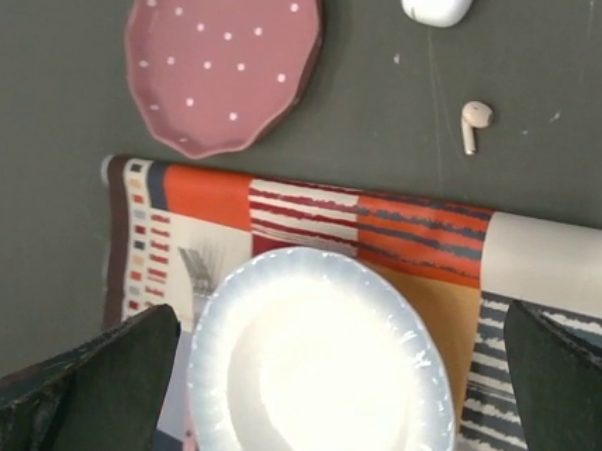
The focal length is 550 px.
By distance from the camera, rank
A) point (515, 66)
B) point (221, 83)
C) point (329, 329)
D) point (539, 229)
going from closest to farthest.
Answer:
point (539, 229) < point (515, 66) < point (329, 329) < point (221, 83)

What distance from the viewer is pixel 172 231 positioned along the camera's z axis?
48.4 cm

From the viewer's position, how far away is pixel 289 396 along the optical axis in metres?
0.402

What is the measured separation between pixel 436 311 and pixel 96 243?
0.353m

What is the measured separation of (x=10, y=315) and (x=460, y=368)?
52.0cm

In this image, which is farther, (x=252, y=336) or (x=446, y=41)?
(x=252, y=336)

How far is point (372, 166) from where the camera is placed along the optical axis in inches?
14.94

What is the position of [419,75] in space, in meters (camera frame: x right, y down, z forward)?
(0.079, -0.099, 0.360)

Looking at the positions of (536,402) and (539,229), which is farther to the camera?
(539,229)

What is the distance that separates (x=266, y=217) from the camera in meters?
0.415

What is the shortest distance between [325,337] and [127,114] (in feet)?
0.953

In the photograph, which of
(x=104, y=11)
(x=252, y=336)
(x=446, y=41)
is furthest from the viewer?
(x=104, y=11)

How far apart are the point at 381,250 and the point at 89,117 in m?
0.346

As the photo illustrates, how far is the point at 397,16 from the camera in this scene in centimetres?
37.0

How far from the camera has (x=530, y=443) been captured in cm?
12.0

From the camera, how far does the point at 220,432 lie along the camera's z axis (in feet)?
1.347

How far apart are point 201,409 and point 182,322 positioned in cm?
8.8

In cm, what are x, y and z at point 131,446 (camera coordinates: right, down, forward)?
(-3.6, 4.7, 11.9)

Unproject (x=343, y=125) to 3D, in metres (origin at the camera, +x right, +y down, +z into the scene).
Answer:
(0.031, -0.071, 0.393)

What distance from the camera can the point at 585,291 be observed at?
28.6cm

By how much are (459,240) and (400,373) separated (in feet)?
0.294

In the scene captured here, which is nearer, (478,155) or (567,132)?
(567,132)

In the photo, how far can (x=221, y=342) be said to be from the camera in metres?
0.411
